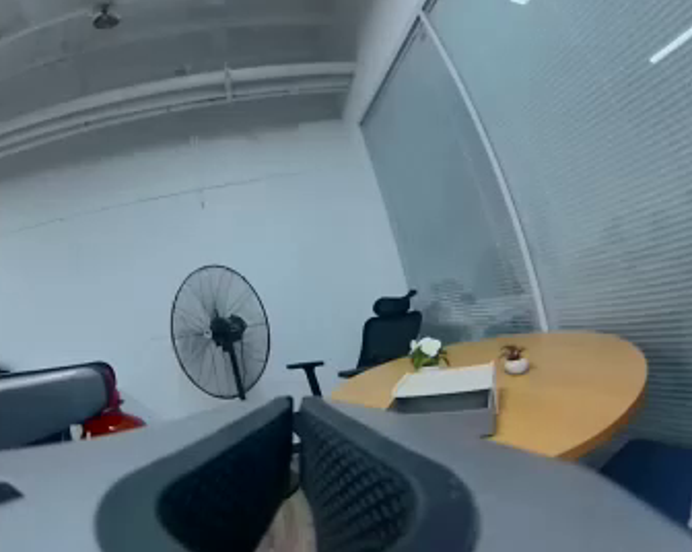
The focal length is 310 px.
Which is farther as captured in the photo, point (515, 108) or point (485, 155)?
point (485, 155)

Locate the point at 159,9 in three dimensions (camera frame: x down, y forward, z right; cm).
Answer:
(-216.1, 171.2, -146.6)

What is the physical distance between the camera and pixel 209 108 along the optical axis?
2335 millimetres

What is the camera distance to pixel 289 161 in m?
2.40

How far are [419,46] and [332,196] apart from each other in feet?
4.17

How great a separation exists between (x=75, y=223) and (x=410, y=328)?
262.1 centimetres

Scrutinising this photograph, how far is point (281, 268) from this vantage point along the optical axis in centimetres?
225.3

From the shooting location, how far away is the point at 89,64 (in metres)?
1.80

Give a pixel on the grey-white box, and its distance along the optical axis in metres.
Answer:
(447,392), 0.723 metres

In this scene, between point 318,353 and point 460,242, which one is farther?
point 318,353

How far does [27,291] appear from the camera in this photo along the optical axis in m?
1.74

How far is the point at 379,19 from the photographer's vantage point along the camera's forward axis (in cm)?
164.8

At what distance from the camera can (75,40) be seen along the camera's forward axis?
1514mm

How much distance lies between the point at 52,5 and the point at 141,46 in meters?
0.84

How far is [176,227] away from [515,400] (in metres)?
2.30

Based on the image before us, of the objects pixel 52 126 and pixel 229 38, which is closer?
pixel 52 126

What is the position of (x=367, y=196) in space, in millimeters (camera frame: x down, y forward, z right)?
(-635, 2458, 182)

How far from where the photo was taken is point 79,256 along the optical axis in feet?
6.21
